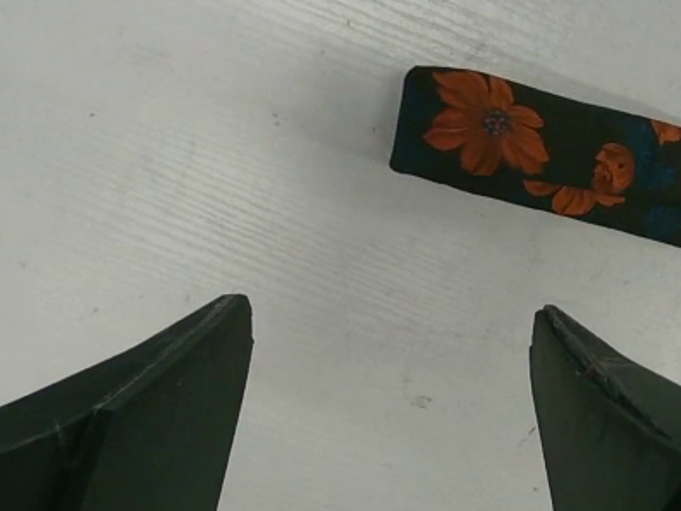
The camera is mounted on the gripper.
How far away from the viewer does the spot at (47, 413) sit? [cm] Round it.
~9 centimetres

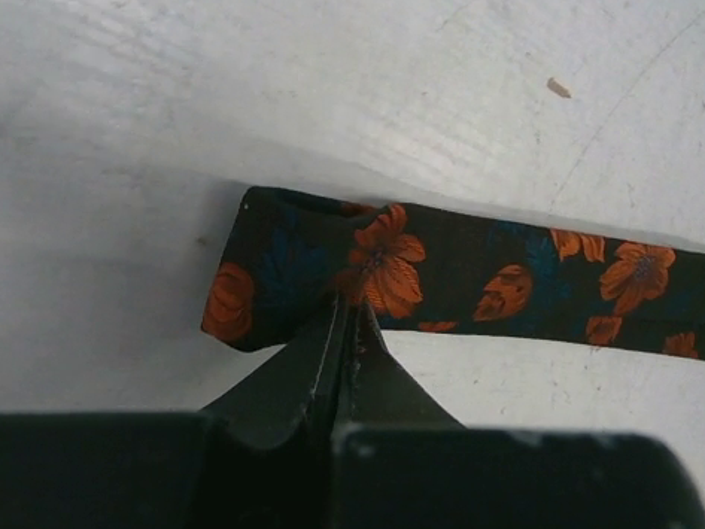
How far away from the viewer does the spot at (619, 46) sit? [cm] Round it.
~20 centimetres

